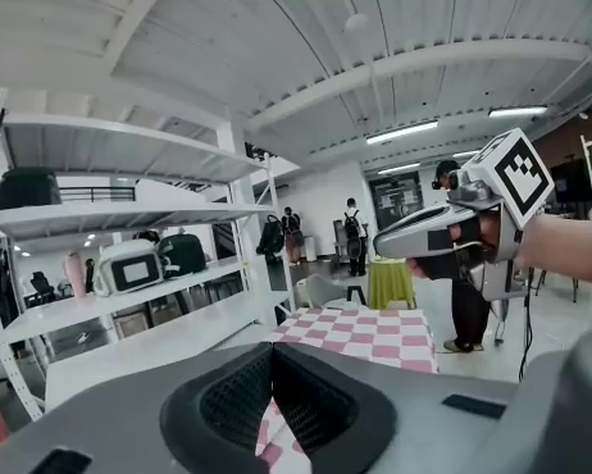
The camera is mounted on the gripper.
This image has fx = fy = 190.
**The surface at (215, 130) is how far from the camera?**
214 cm

**I want to know how far the surface at (228, 315) is from the camera.**
137 cm

**What's the straight distance from the surface at (215, 130) over to the surface at (332, 288)?**
229 cm

